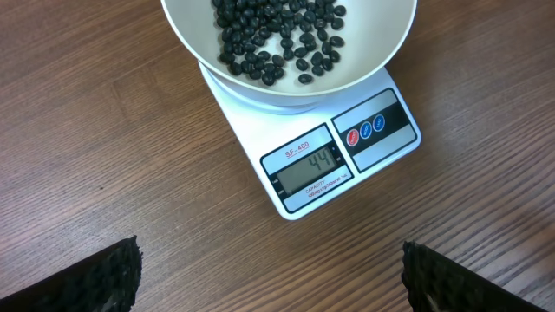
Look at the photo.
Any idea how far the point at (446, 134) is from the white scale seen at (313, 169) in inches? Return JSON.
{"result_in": 5.8}

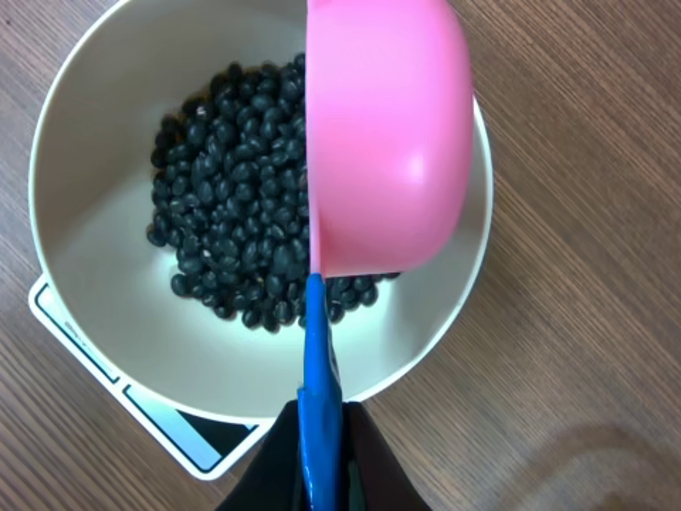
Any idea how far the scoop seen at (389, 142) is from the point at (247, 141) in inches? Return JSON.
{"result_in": 4.6}

